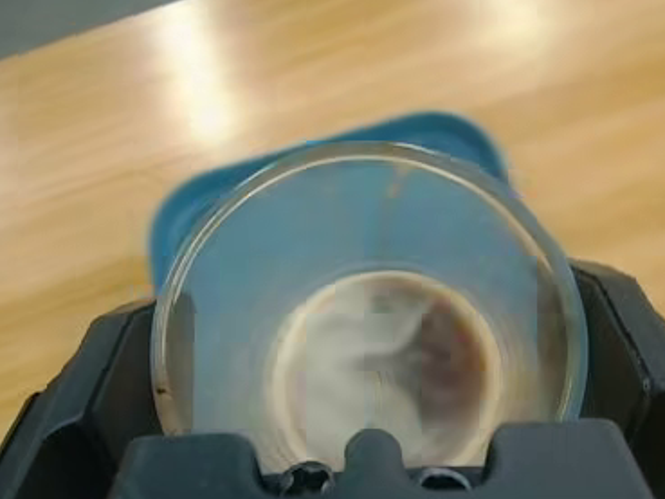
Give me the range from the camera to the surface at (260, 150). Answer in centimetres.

The surface at (260, 150) lies at roughly 28.4 cm from the camera.

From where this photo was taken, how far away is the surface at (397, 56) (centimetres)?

The surface at (397, 56) appears at a camera distance of 29.0 cm.

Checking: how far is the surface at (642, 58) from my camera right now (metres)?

In camera coordinates, the surface at (642, 58) has a depth of 0.258 m.

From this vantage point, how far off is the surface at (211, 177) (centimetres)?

The surface at (211, 177) is at a depth of 27.4 cm.

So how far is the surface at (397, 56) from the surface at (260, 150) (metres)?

The distance separating the surface at (397, 56) and the surface at (260, 150) is roughly 0.086 m.

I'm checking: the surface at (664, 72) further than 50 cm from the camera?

no

